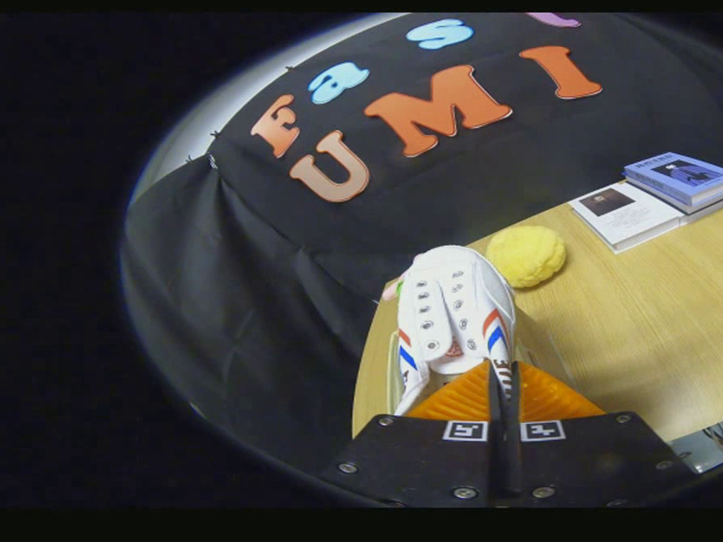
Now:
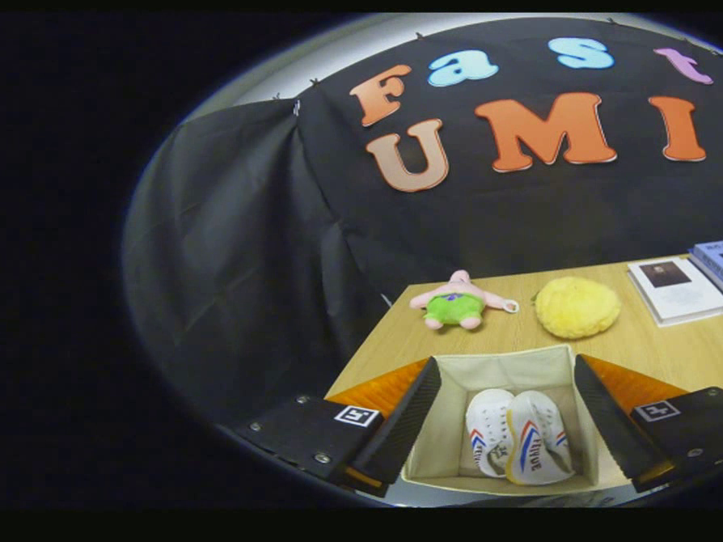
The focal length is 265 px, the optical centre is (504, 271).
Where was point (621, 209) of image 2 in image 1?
[544, 154]
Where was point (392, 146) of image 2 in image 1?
[311, 166]
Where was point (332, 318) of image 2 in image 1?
[340, 335]
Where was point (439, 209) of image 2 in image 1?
[379, 206]
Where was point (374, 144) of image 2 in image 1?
[295, 170]
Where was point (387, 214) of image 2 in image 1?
[339, 229]
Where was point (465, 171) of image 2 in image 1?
[382, 166]
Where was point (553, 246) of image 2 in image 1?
[495, 208]
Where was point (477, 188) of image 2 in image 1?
[400, 177]
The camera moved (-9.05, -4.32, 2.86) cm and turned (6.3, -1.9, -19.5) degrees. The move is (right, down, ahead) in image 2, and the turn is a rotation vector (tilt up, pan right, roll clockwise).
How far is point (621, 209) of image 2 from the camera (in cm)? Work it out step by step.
Same point in image 1: (544, 154)
Lens distortion: too large to triangulate
Estimated depth ≈ 70.9 cm
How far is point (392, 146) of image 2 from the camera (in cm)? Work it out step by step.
Same point in image 1: (311, 166)
Lens distortion: too large to triangulate
Estimated depth ≈ 67.7 cm
